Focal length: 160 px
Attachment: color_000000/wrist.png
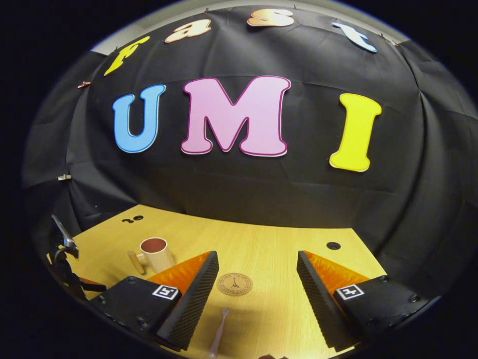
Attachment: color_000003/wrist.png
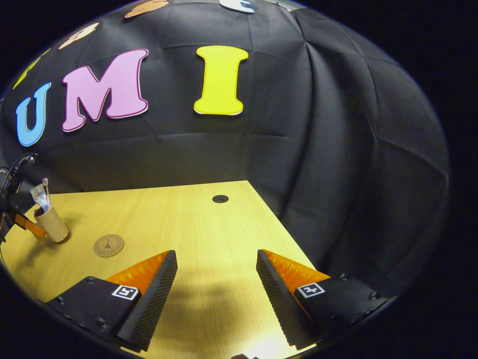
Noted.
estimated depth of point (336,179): 0.51 m
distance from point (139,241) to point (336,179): 0.65 m
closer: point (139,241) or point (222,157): Point (139,241)
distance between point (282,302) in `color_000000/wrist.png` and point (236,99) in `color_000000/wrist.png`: 0.64 m
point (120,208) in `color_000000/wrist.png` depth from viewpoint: 0.72 m
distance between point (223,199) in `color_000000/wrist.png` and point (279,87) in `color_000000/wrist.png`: 0.50 m
